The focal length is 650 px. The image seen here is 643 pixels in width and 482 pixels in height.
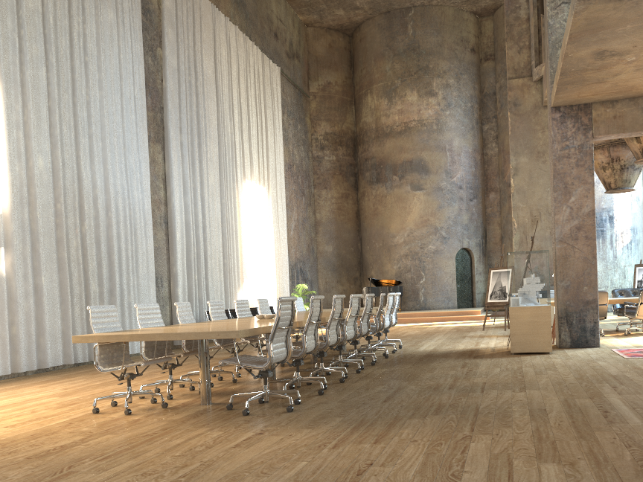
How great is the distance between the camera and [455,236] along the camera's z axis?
80.9 ft

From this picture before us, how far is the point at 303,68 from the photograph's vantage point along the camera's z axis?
2582 centimetres

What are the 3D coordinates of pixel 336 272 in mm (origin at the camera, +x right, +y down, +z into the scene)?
(577, 1271, 26041)

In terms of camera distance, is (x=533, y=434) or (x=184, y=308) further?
(x=184, y=308)

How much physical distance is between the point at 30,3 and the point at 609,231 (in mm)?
19358

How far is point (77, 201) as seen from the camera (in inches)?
448

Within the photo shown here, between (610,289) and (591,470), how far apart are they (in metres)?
21.3

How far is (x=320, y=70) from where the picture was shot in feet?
87.3

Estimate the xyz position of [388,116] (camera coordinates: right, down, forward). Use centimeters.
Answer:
(251, -465, 2539)

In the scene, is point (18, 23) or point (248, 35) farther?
point (248, 35)

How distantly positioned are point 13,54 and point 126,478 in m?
8.58

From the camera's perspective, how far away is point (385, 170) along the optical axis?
25.4 metres

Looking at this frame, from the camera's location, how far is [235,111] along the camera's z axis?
1855cm

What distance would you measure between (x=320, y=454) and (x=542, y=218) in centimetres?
1456

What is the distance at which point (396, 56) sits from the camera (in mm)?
25355

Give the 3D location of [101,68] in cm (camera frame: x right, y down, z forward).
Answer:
(-402, -312, 1244)

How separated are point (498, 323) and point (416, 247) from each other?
6.50 metres

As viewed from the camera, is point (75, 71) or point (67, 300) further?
point (75, 71)

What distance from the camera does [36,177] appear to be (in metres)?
10.4

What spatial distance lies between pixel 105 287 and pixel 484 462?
9.53 metres

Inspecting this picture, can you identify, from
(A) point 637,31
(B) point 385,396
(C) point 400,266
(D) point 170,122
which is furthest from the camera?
(C) point 400,266

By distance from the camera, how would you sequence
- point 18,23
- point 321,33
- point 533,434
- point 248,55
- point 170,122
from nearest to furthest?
point 533,434
point 18,23
point 170,122
point 248,55
point 321,33

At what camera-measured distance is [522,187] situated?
57.3ft
